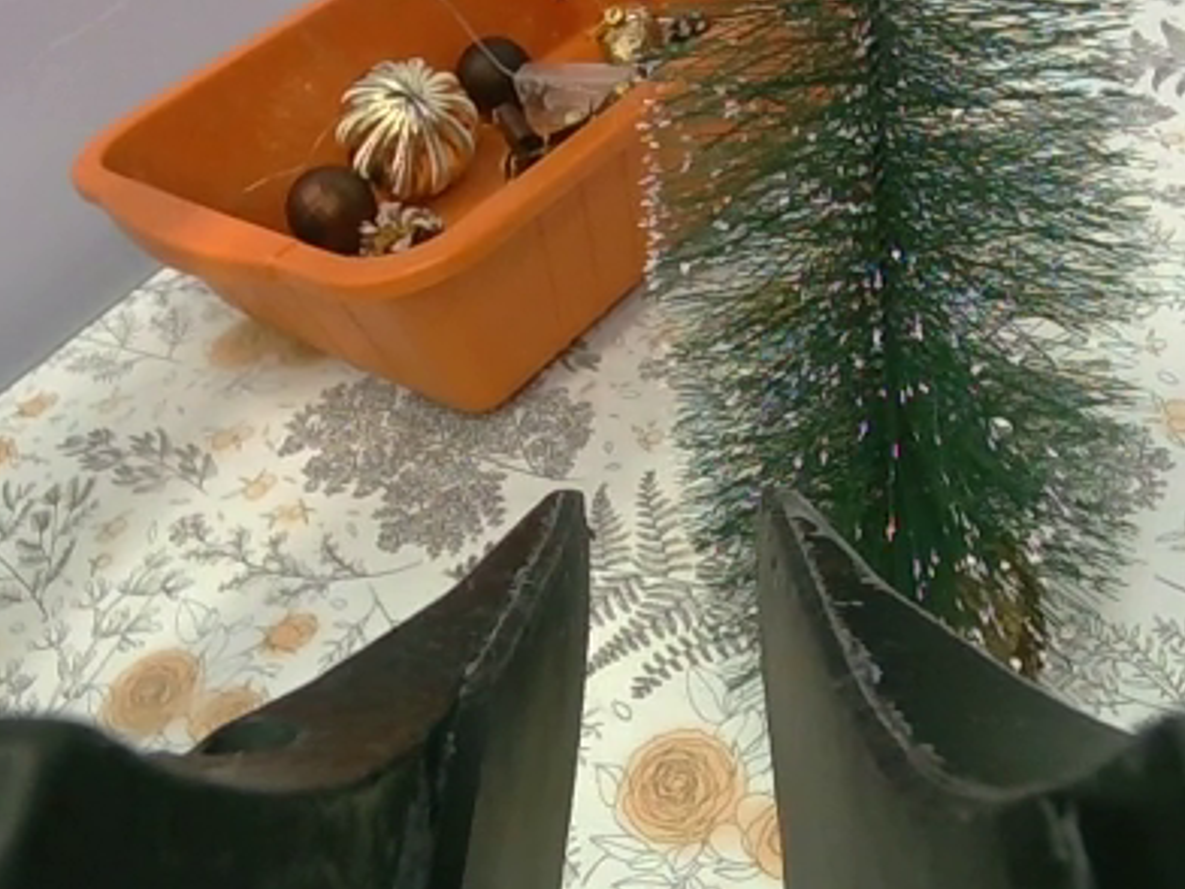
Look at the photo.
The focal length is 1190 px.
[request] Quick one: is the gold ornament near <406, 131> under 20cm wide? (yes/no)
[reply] Yes
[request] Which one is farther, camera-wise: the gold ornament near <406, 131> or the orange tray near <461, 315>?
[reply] gold ornament
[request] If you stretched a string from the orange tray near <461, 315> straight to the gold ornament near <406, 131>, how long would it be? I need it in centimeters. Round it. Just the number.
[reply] 20
